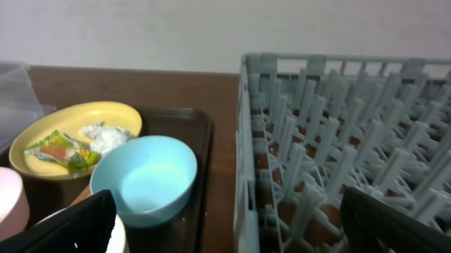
Input: How far ahead, along the approach direction, is the light blue bowl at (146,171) from the gripper fingers? Measure in centimeters. A rough figure will do. Number only.
Output: 18
Input: How far ahead, along the approach direction, is the plate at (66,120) from the gripper fingers? Measure in centimeters. A rough figure will do. Number only.
Output: 29
Input: For the light blue bowl, what's the left/right correction for the gripper? Measure in centimeters. A rough figure will do. Number only. Positive means right.
Output: -11
